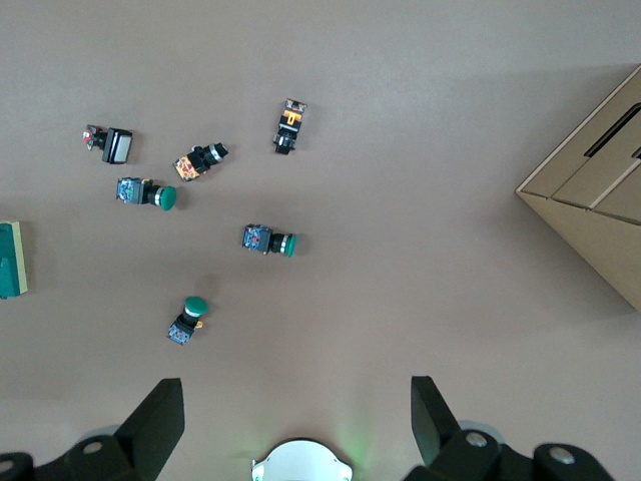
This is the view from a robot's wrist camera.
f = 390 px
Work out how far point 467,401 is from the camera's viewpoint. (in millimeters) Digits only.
695
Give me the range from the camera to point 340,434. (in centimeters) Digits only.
71.6
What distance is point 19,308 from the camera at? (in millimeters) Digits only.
652
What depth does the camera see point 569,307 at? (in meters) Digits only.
0.647
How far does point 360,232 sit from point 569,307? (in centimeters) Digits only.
37.9
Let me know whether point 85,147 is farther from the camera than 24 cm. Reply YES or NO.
YES
